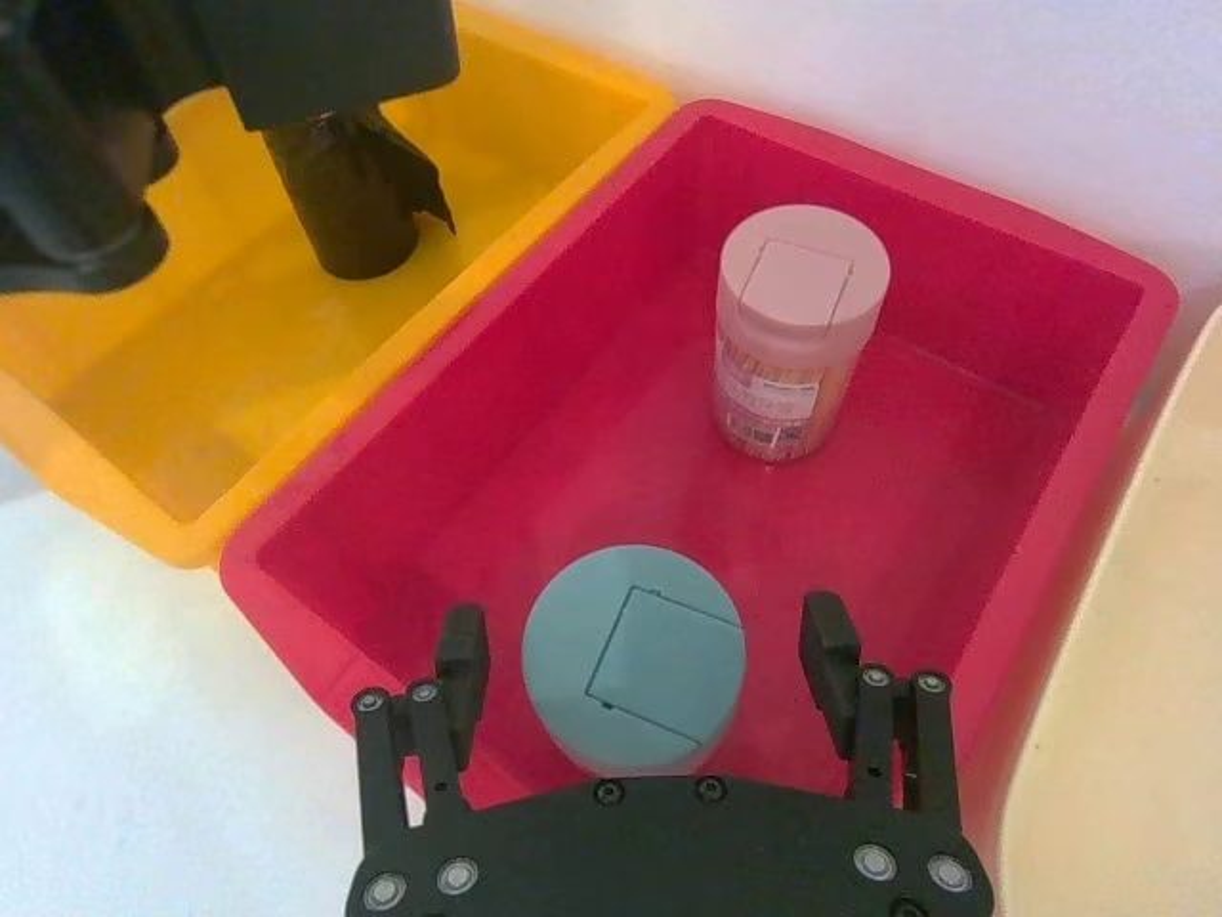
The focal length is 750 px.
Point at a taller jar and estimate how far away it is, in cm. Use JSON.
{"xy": [800, 331], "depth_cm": 21.1}
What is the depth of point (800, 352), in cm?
21.7
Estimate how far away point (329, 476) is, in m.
0.21
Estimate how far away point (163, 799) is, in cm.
23.7
